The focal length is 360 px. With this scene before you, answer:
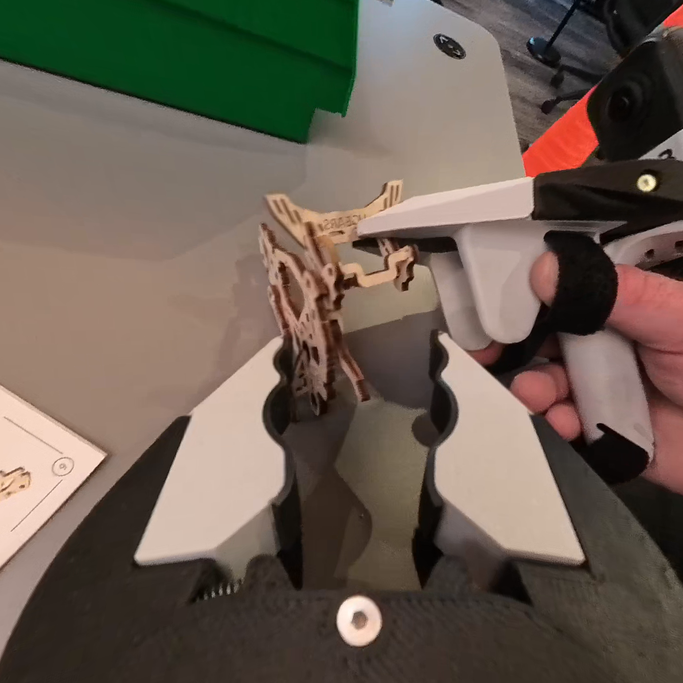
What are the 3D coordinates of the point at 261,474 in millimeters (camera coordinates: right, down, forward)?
(-17, 28, 74)

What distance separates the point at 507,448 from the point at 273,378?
6.5cm

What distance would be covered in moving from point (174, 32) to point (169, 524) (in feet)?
0.727

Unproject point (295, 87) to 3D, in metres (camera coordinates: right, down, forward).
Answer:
(-0.024, -0.136, 0.209)

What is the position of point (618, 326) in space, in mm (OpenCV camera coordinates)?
(107, -5, 132)

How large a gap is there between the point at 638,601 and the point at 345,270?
0.112 metres

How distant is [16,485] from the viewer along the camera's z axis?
122mm

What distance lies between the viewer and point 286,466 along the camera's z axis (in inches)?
2.99

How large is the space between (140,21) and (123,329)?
14.4 cm

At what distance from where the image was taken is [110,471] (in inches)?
5.16

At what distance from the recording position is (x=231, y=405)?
0.312 feet

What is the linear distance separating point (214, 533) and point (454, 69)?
1.385ft

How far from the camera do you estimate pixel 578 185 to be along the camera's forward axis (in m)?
0.124

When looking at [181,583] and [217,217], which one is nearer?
[181,583]

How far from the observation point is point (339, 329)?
5.33 inches

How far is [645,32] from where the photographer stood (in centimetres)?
163.2

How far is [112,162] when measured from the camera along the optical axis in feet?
0.638

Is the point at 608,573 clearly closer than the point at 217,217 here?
Yes

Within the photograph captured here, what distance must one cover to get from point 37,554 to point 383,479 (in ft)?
0.406

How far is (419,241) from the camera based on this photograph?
0.514 ft
